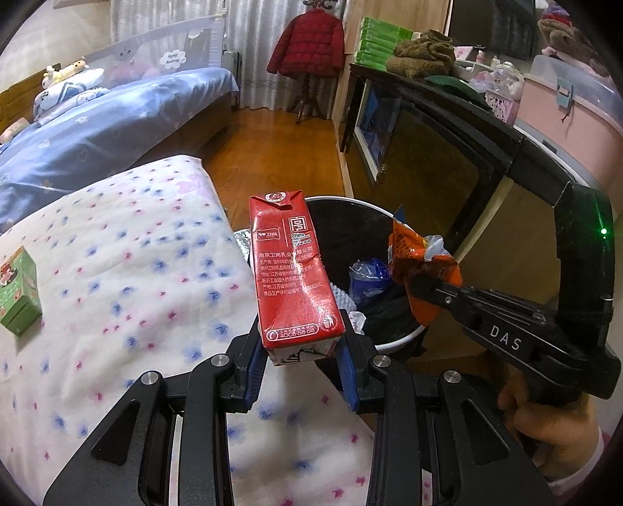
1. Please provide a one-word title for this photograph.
Tidying
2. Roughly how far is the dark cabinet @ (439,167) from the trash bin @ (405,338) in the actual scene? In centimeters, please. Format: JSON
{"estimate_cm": 29.5}
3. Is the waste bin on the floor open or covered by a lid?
Open, without a lid
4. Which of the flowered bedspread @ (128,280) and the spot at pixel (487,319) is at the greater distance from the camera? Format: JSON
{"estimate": "flowered bedspread @ (128,280)"}
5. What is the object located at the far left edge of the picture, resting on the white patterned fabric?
It is a small green carton with printed packaging.
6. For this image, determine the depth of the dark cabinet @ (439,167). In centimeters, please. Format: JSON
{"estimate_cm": 32.5}
